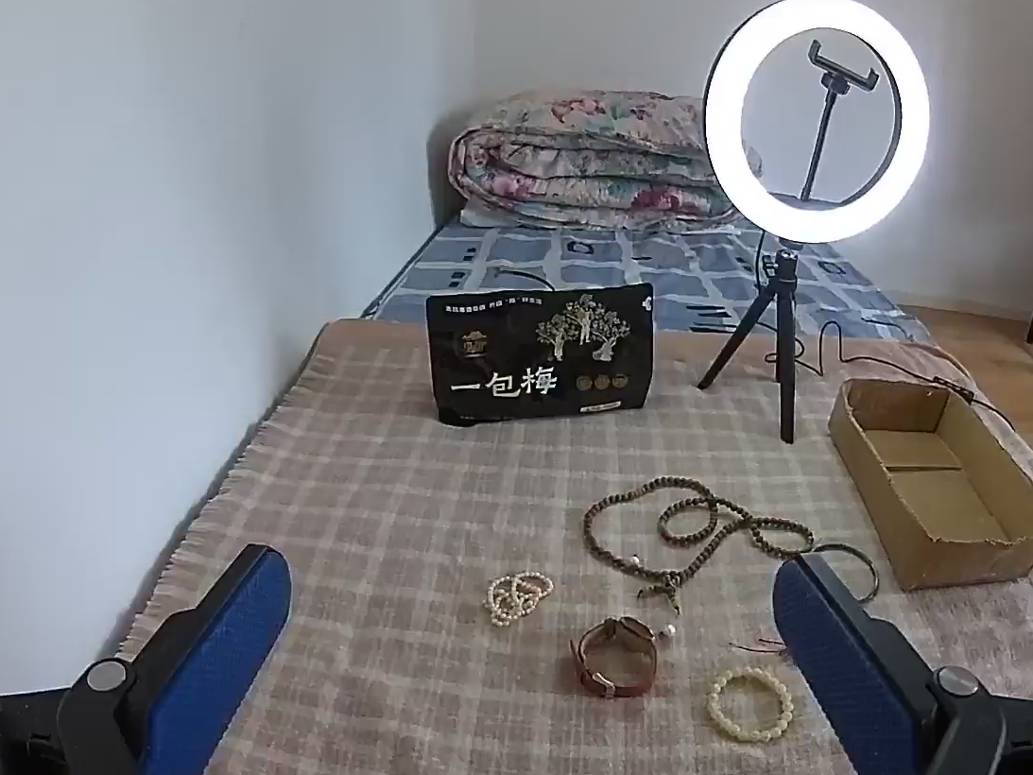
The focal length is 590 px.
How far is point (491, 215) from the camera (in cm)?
134.9
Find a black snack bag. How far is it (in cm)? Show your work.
Pixel: (506, 352)
Opposite edges: (430, 360), (652, 347)
Apparent size = sqrt((652 - 430)**2 + (360 - 347)**2) = 222 px
Actual size ~ 23.7 cm
Depth = focal length * actual size / apparent size = 590 * 23.7 / 222 = 63.0 cm
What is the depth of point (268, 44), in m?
0.534
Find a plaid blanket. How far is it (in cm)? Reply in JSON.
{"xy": [421, 757], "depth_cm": 31.0}
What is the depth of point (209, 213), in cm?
49.5
